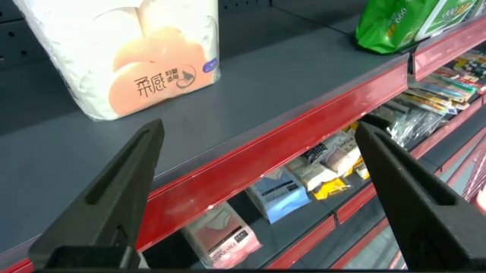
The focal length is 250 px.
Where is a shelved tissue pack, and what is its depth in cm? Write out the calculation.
Location: (130, 48)
Edge pixels: (51, 60), (218, 60)
Apparent size = 218 - 51 = 167 px
Real size: about 15.7 cm
Distance from the camera = focal length * real size / apparent size = 250 * 15.7 / 167 = 23.5 cm
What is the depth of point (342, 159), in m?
0.700
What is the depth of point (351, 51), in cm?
36.1
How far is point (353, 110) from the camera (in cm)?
31.0
